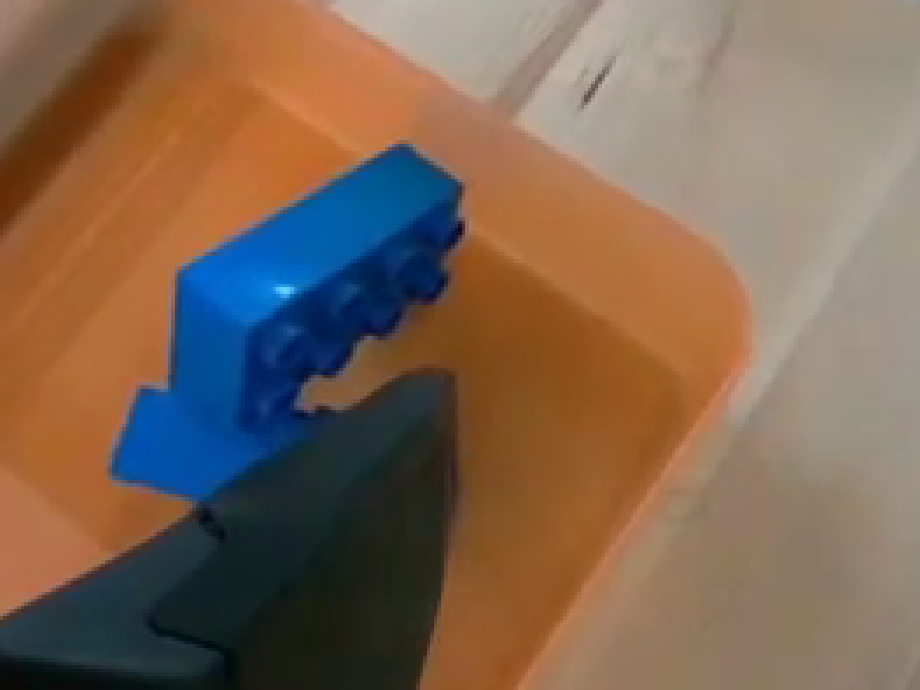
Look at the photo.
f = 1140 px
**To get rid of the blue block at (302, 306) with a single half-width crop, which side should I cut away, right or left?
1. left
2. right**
1.

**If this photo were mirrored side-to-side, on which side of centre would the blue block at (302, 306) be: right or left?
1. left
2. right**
2.

